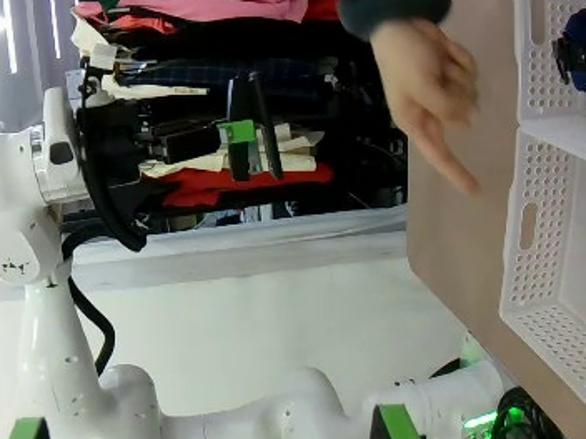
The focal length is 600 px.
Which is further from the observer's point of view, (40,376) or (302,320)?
(302,320)

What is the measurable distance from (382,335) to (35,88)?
3937 mm

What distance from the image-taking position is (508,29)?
65.8 centimetres

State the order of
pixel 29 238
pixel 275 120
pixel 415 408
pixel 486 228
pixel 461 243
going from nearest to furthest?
pixel 29 238
pixel 486 228
pixel 461 243
pixel 415 408
pixel 275 120

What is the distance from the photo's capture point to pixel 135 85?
1.742 m

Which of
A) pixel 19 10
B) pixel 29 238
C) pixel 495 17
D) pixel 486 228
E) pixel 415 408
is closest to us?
pixel 29 238

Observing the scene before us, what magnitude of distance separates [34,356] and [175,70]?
1253mm

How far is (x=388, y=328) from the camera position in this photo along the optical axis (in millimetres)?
2123

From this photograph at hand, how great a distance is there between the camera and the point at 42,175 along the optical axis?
1.881ft

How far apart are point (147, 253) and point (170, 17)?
0.831m

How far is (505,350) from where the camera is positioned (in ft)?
2.488

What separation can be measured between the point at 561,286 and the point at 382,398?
1.512 ft

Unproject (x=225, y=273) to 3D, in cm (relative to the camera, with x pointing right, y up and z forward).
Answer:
(-21.7, -17.5, 194.5)

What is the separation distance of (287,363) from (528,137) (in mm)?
1641

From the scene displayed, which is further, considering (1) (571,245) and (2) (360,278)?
(2) (360,278)

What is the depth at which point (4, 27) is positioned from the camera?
13.110 feet

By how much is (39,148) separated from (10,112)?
3.967m

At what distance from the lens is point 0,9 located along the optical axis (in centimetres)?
391.6

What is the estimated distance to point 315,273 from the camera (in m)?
1.992

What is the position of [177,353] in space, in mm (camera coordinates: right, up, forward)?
(-386, -453, 1978)

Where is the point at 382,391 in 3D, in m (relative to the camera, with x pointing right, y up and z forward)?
(0.160, -0.297, 1.018)

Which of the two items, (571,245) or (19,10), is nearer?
(571,245)

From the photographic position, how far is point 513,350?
2.425 feet
